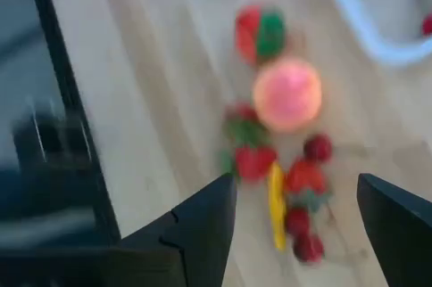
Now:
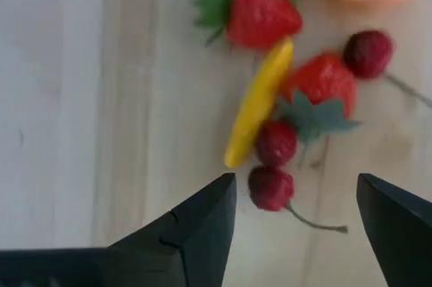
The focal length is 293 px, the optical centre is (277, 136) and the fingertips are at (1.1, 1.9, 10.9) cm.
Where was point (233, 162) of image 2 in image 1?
[281, 244]
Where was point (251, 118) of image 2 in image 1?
[278, 216]
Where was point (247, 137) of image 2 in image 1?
[280, 227]
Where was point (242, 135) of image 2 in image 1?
[278, 227]
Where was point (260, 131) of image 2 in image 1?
[285, 220]
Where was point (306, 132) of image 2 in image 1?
[311, 206]
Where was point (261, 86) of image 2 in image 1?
[273, 195]
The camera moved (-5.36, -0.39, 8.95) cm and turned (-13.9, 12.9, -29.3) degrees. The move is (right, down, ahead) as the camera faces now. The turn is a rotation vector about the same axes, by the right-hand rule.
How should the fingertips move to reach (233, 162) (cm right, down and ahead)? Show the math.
Same point in image 1: (281, 244)
Lens distortion: small
Without the rotation = (281, 244) rotated by (13.9, -12.9, 29.3) degrees = (183, 146)
Disparity in x = 183 - 233 = -50 px
Pixels from centre = 183 - 277 = -94 px
Depth = (focal length * move right - pixels from centre * move ahead) / disparity = (293 * (-5.36) - (-94) * 8.95) / (-50) = (-1570.48 - (-841.3)) / (-50) = -729.18 / (-50) = 14.6 cm
Right of the camera = (x - centre x) * depth / focal length = (233 - 277) * 14.6 / 293 = -2.2 cm
Down from the camera = (y - centre y) * depth / focal length = (162 - 136) * 14.6 / 293 = 1.3 cm
Offset = (right, down, depth) - fingertips = (-2.2, 1.3, 14.6) - (1.1, 1.9, 10.9) = (-3.3, -0.6, 3.7) cm
Would closing now pinch that exact spot? no
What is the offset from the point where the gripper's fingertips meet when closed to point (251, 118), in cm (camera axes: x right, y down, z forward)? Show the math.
Same point in image 1: (278, 216)
Lens distortion: small
Without the rotation = (278, 216) rotated by (13.9, -12.9, 29.3) degrees = (193, 121)
Disparity in x = 193 - 251 = -58 px
Pixels from centre = 193 - 277 = -84 px
Depth = (focal length * move right - pixels from centre * move ahead) / disparity = (293 * (-5.36) - (-84) * 8.95) / (-58) = (-1570.48 - (-751.8)) / (-58) = -818.68 / (-58) = 14.1 cm
Right of the camera = (x - centre x) * depth / focal length = (251 - 277) * 14.1 / 293 = -1.3 cm
Down from the camera = (y - centre y) * depth / focal length = (118 - 136) * 14.1 / 293 = -0.9 cm
Offset = (right, down, depth) - fingertips = (-1.3, -0.9, 14.1) - (1.1, 1.9, 10.9) = (-2.4, -2.8, 3.2) cm
Would closing now pinch that exact spot? no
